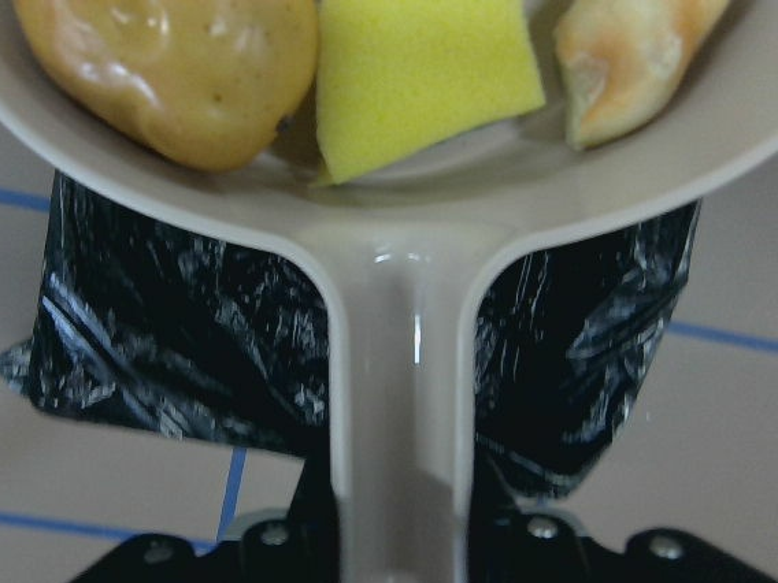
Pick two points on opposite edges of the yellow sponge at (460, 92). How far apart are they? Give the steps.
Real size: about 6.0 cm
Opposite edges: (317, 92), (543, 92)
Apparent size = 543 - 317 = 226 px
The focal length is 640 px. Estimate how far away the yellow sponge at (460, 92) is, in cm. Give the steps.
Distance from the camera = focal length * real size / apparent size = 640 * 6.0 / 226 = 17.0 cm
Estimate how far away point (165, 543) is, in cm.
10.9
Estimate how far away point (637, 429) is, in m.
0.47
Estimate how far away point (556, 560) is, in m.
0.10
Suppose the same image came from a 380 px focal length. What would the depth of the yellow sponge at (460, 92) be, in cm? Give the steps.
Distance from the camera = focal length * real size / apparent size = 380 * 6.0 / 226 = 10.1 cm
